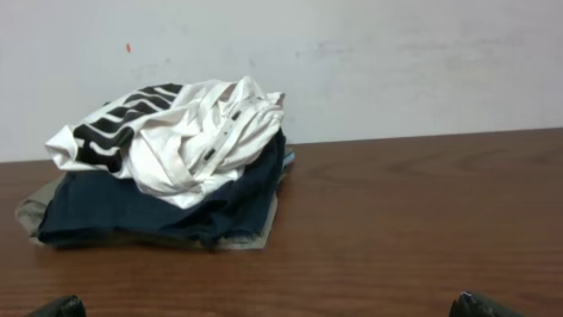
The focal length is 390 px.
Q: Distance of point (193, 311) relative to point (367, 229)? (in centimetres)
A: 20.3
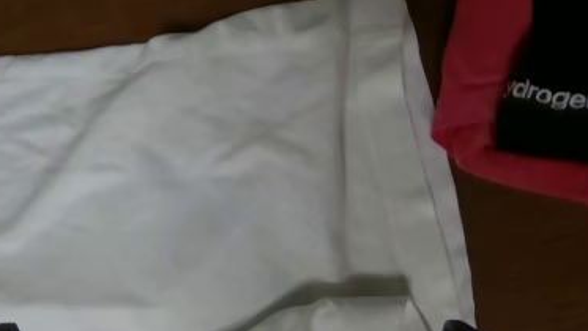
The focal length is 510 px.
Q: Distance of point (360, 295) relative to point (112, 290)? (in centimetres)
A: 14.3
